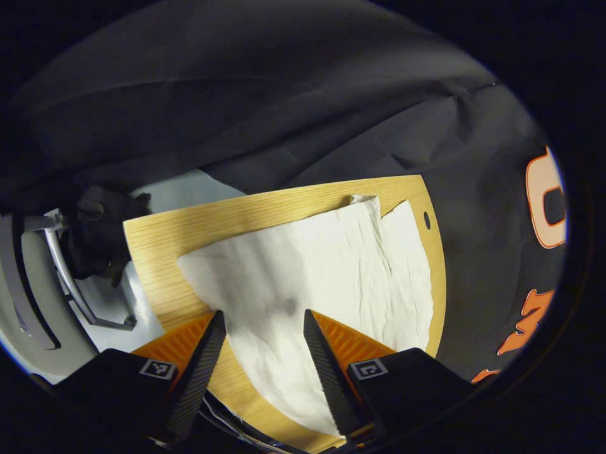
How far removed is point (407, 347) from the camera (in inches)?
13.08

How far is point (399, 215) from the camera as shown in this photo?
0.348 m

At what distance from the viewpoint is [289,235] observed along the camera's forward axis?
17.8cm

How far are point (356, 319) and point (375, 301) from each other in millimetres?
47

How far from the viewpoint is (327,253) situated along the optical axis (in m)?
0.205

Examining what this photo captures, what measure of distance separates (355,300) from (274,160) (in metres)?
0.636

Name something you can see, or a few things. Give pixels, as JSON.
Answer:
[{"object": "grey chair", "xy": [23, 277]}]

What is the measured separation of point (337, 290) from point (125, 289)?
2.498 feet

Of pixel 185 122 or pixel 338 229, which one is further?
pixel 185 122

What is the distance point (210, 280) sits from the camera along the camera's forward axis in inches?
5.06

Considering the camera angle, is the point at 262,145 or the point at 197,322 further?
the point at 262,145

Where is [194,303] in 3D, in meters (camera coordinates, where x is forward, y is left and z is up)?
(0.120, 0.076, -0.065)

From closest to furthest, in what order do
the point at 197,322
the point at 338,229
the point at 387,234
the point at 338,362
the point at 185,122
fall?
the point at 338,362 → the point at 197,322 → the point at 338,229 → the point at 387,234 → the point at 185,122

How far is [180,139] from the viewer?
1.415ft

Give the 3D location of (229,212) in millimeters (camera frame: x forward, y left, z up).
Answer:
(149, 57, 13)

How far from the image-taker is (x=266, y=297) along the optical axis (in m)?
0.153

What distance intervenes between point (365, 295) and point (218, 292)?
18.6 centimetres

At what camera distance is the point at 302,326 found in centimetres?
16.9
